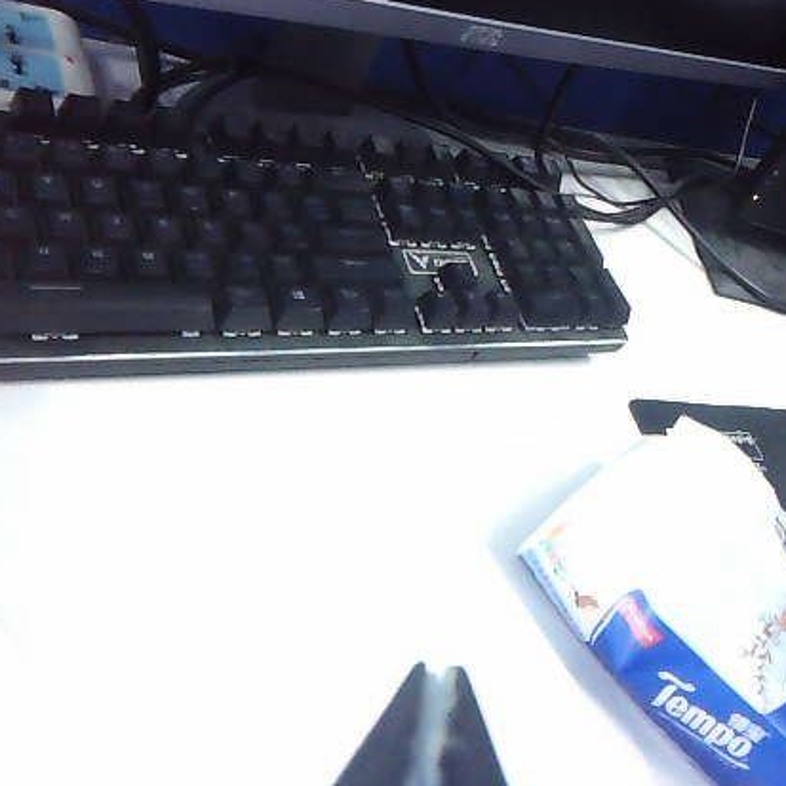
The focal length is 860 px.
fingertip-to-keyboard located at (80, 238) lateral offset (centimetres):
17.2 to the left
